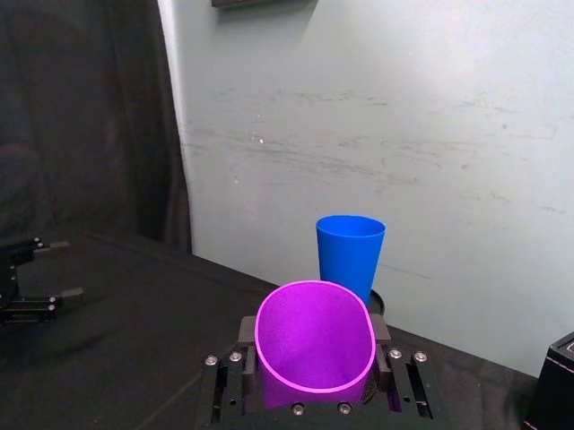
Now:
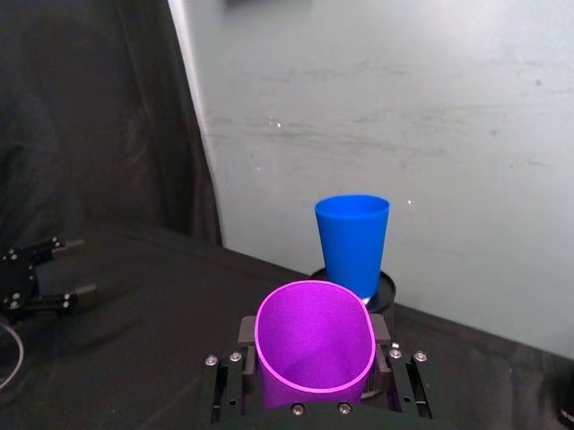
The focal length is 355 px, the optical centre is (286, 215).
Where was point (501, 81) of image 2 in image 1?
[473, 121]
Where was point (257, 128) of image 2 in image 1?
[239, 142]
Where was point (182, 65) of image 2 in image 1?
[167, 73]
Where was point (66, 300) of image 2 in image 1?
[52, 303]
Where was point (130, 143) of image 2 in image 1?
[107, 146]
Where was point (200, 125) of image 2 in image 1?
[179, 134]
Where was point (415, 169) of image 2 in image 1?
[391, 194]
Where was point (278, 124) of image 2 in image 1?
[260, 140]
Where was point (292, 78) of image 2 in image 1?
[279, 98]
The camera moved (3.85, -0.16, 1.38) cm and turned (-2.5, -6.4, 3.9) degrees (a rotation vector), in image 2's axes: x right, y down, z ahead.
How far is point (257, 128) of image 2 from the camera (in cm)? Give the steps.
In image 1: (239, 142)
Lens distortion: small
Corrected for the turn = (239, 142) rotated by (2.5, 6.4, -3.9) degrees = (273, 128)
Parallax in x = 273 - 257 = 16 px
Pixels from centre = 273 - 286 = -13 px
Depth = (focal length * move right - pixels from centre * move ahead) / parallax = (355 * 3.85 - (-13) * 1.38) / 16 = (1366.75 - (-17.94)) / 16 = 1384.69 / 16 = 86.5 cm
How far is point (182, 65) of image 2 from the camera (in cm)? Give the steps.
In image 1: (167, 73)
Lens distortion: small
Corrected for the turn = (167, 73) rotated by (2.5, 6.4, -3.9) degrees = (198, 67)
Parallax in x = 198 - 182 = 16 px
Pixels from centre = 198 - 286 = -88 px
Depth = (focal length * move right - pixels from centre * move ahead) / parallax = (355 * 3.85 - (-88) * 1.38) / 16 = (1366.75 - (-121.44)) / 16 = 1488.19 / 16 = 93.0 cm
